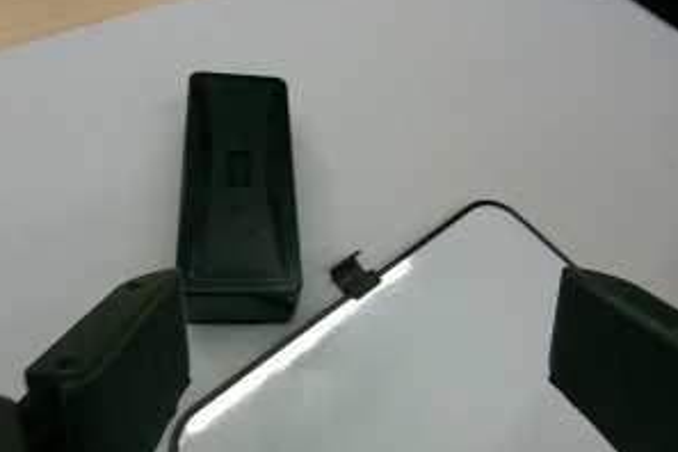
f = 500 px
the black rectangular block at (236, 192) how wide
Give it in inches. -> Approx. 1.8 in.
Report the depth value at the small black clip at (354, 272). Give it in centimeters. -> Approx. 23.0 cm.
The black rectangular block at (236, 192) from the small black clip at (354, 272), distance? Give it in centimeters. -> Approx. 6.5 cm.
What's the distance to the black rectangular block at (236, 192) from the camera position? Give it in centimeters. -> Approx. 21.3 cm.
